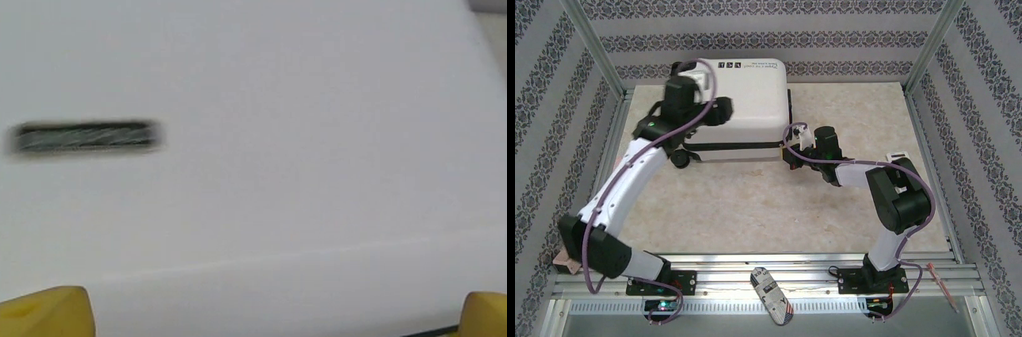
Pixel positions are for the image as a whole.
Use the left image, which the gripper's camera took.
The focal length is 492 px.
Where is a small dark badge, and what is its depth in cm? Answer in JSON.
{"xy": [84, 135], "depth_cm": 19.5}
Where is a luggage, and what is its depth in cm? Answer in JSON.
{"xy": [254, 81], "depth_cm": 23.2}
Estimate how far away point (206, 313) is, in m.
0.183
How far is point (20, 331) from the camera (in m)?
0.072
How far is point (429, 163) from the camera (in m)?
0.237
